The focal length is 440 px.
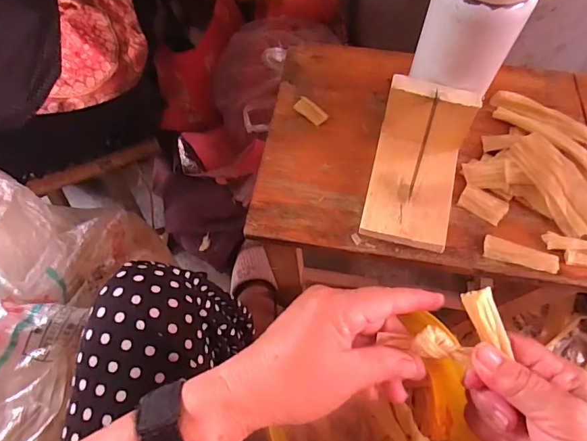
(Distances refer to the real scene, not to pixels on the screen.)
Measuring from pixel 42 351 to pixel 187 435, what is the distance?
0.34 metres

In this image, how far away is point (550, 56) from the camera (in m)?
0.56

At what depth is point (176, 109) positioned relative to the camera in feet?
2.62

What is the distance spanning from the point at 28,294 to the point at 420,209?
45.5cm

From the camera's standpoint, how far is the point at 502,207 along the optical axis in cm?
39.6

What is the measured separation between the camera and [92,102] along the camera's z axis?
0.54 meters

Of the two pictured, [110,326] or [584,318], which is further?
[584,318]

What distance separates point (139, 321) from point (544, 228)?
0.35 m

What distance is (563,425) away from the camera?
0.766ft

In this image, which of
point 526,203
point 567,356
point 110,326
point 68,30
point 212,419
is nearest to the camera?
point 212,419

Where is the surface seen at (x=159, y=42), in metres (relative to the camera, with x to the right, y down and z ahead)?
(-0.217, -0.289, 0.701)

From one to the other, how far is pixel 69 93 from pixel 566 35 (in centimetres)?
61.6

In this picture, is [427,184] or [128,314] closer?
[128,314]

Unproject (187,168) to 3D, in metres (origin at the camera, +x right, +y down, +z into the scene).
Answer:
(-0.181, -0.090, 0.747)

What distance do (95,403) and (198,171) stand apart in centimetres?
47.6

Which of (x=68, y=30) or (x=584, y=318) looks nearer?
(x=68, y=30)

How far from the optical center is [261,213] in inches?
16.22

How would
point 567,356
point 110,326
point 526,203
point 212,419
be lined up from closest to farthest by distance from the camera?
point 212,419
point 110,326
point 526,203
point 567,356

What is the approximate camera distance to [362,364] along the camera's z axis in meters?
0.26

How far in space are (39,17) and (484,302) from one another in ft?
1.67

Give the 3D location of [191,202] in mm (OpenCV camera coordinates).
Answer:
(-182, -33, 785)

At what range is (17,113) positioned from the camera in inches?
18.66

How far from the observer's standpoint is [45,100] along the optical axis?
504 millimetres
